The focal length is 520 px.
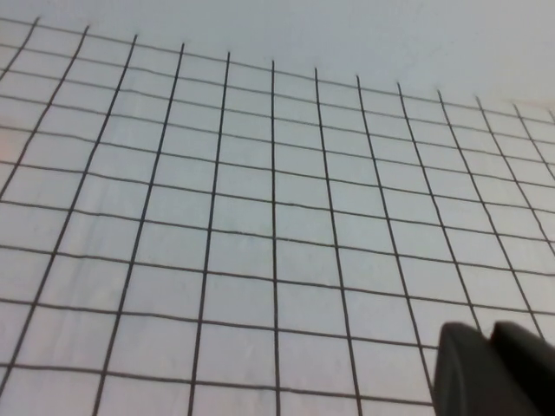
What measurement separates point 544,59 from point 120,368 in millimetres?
607

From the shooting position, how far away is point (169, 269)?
1.268 feet

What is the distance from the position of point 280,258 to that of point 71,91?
0.258 metres

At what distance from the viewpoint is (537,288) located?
0.464 m

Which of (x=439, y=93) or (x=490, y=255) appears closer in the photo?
(x=490, y=255)

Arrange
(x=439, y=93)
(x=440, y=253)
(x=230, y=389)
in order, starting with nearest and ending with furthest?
1. (x=230, y=389)
2. (x=440, y=253)
3. (x=439, y=93)

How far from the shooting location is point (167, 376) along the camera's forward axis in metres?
0.331

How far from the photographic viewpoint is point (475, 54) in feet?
2.079

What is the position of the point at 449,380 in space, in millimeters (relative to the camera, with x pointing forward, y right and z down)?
(102, 34, 32)

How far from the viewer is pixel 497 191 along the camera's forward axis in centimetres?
54.9

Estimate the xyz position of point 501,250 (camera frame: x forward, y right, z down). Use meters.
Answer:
(0.488, 0.213, 0.033)

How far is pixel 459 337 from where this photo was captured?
0.104 meters

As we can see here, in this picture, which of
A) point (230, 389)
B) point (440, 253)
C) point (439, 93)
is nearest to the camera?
point (230, 389)

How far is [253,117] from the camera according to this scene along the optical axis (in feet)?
1.759

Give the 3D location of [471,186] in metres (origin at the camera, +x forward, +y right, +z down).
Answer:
(0.544, 0.207, -0.028)

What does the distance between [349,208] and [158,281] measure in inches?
7.51

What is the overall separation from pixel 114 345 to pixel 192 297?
6.3cm

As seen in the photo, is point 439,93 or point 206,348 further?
point 439,93

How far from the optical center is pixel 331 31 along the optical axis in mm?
595

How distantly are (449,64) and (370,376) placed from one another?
430 mm

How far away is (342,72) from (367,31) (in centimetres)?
5.5

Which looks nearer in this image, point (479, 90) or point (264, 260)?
point (264, 260)

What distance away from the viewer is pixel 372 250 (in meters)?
0.449
